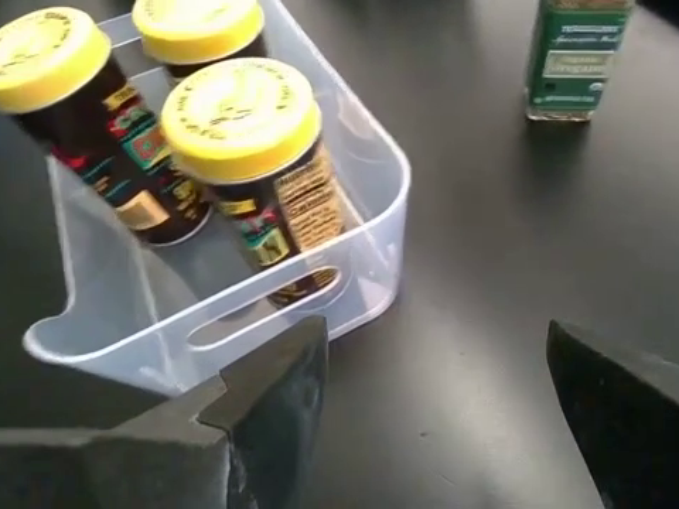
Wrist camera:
Q1. On a mirror-reversed display of this view, which side of the round yellow-lidded spice jar near 242,127 would the green-lidded spice jar near 579,30 show up on, right or left?
A1. left

Q2. Would it be correct to say the round yellow-lidded spice jar near 242,127 sits farther from the lens than the green-lidded spice jar near 579,30?
A2. no

Q3. To push the green-lidded spice jar near 579,30 off the nearer of the photo's left and right edges, which side of it do I poke, right or left?
A3. left

Q4. Suppose a laser rangefinder on the camera measures both. Which reflection returns later, the round yellow-lidded spice jar near 242,127 or the green-lidded spice jar near 579,30?
A4. the green-lidded spice jar

Q5. Relative to the gripper, which way, right or left in the camera view, is the round yellow-lidded spice jar near 242,127's sideways misalignment?
A5. left

